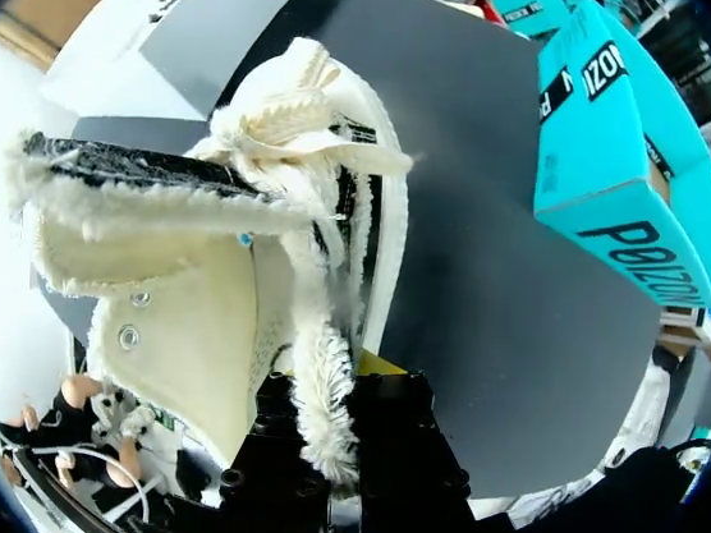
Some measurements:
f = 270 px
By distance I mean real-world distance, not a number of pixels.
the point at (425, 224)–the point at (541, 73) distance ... 30.2 centimeters.
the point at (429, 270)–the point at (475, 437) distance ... 20.8 centimeters.
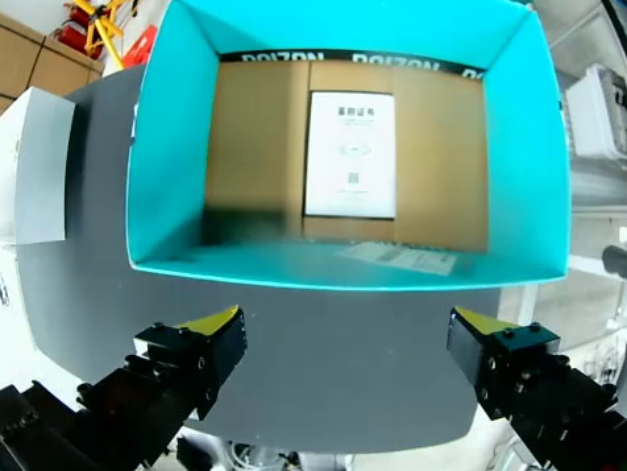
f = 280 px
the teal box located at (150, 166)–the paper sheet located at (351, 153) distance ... 23.5 centimeters.
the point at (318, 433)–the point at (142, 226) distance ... 40.4 centimeters.
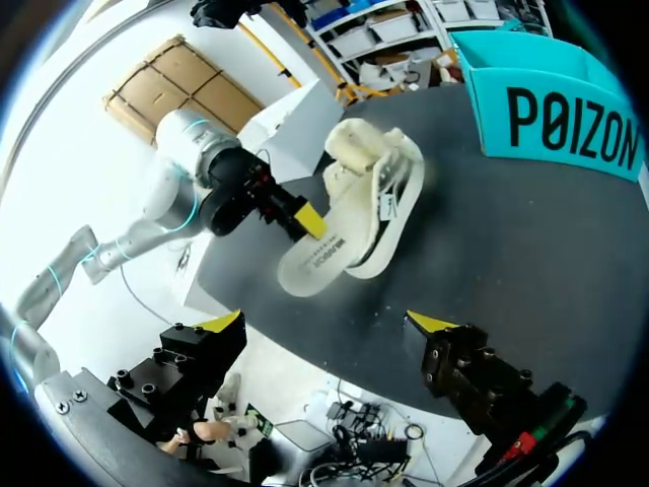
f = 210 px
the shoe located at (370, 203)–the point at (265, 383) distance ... 140.1 centimeters.
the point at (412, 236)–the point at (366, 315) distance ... 12.5 centimeters.
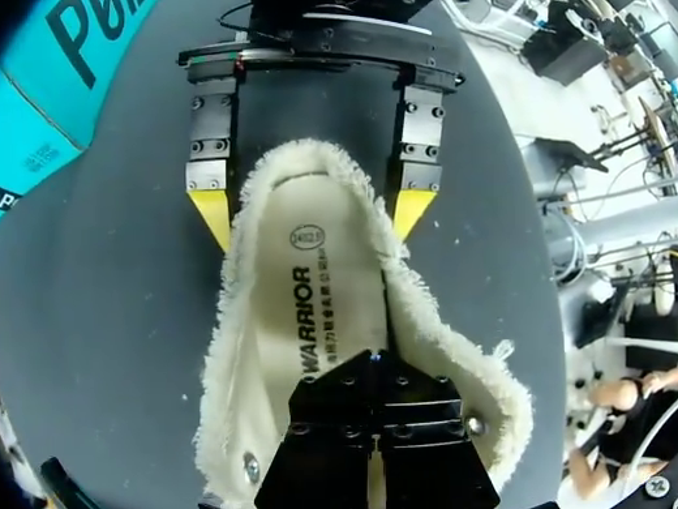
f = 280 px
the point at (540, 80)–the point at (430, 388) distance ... 230.2 centimeters.
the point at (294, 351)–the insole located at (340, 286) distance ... 3.9 centimeters.
